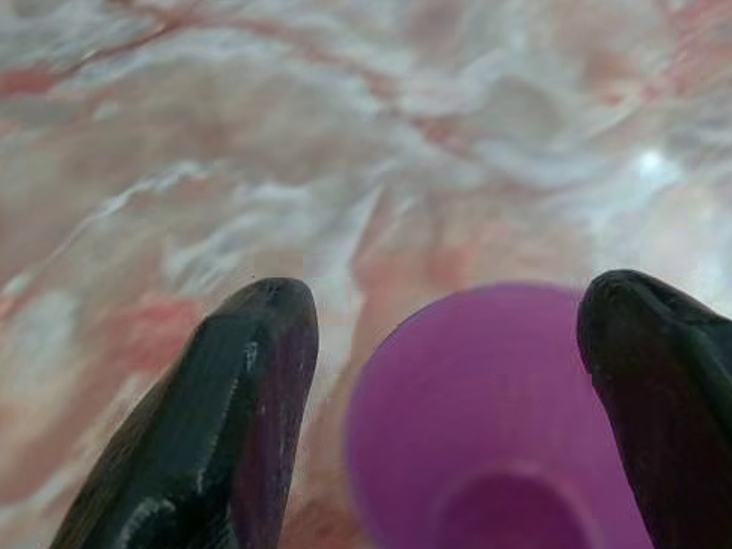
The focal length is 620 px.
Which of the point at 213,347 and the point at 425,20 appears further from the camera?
the point at 425,20

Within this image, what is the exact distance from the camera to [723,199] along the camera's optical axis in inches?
9.80

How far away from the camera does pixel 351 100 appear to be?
331mm

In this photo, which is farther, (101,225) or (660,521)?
(101,225)

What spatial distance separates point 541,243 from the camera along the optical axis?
24.6 centimetres

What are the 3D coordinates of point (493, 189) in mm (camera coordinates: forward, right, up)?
(271, 57, 38)

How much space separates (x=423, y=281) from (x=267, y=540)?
0.173 m

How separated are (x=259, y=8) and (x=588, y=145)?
0.252m

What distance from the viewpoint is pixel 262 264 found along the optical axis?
25.8cm

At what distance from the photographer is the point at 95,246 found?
0.280 m

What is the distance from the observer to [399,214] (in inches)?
10.51

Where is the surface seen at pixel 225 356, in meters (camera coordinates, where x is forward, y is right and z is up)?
(0.071, -0.016, -0.009)

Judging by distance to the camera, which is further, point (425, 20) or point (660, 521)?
point (425, 20)

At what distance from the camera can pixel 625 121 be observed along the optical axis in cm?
29.0

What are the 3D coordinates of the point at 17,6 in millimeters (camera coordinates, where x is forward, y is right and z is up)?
(468, -261, 201)

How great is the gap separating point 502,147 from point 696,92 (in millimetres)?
107

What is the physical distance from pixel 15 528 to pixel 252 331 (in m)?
0.175

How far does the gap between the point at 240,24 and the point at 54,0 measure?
17.1 cm

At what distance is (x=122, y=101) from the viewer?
35.9 centimetres

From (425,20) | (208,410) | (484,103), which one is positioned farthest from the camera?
(425,20)

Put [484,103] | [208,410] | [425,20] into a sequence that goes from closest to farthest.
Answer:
1. [208,410]
2. [484,103]
3. [425,20]

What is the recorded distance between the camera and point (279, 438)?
0.252 ft
